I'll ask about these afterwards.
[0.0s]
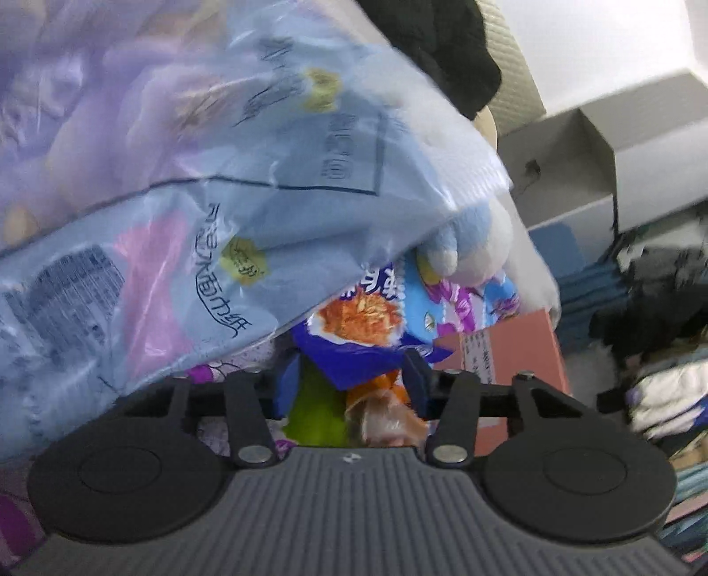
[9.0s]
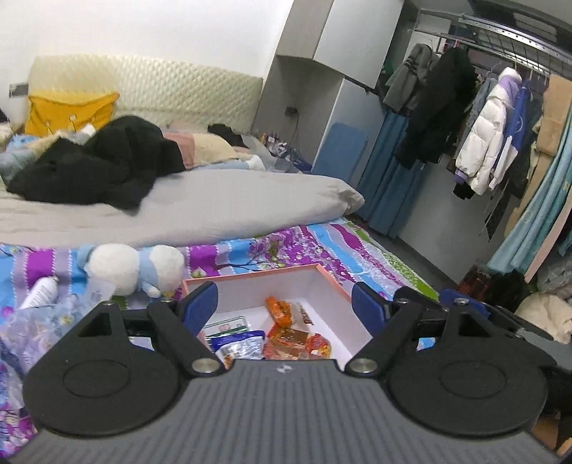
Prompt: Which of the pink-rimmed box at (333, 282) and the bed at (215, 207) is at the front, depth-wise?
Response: the pink-rimmed box

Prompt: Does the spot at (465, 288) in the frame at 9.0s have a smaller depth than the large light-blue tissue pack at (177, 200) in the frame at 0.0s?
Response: no

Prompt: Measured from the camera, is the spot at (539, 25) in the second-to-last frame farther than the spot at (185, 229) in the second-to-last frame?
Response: yes

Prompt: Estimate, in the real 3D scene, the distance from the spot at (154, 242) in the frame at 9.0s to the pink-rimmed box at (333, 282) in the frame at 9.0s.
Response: 18.7 inches

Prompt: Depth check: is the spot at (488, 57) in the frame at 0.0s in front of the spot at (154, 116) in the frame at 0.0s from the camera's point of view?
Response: no

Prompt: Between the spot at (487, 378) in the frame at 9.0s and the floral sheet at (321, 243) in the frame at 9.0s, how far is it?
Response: 38.0 inches

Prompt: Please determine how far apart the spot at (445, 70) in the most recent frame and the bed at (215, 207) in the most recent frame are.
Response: 57.0 inches

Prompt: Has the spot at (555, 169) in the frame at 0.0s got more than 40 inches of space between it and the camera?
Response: yes

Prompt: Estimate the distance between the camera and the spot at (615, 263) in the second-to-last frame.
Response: 76.3 inches

